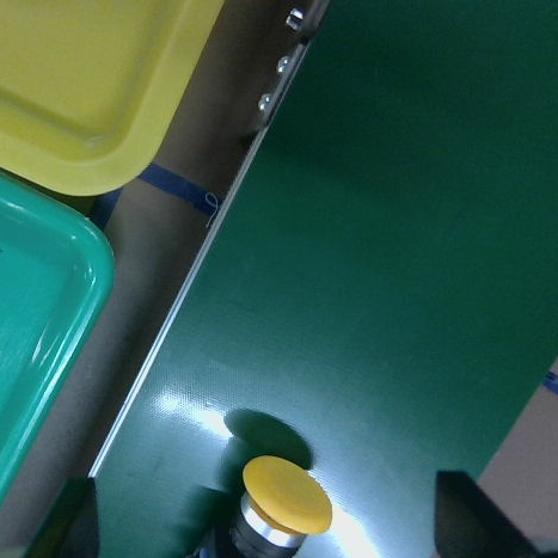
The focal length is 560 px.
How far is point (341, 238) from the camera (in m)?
0.211
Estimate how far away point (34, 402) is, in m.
0.263
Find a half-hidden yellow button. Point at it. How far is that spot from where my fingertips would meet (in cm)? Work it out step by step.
Where the fingertips would meet: at (261, 487), depth ≈ 16.0 cm
Half-hidden yellow button: at (288, 496), depth ≈ 21.6 cm
Forward = object depth − fingertip depth = 21.6 − 16.0 = 5.6 cm
Right of the fingertips ≈ 1.4 cm
Down from the fingertips ≈ 2.4 cm
Straight-line distance = √(forward² + right² + down²) = √(5.6² + 1.4² + 2.4²) = 6.3 cm
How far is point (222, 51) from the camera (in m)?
0.258
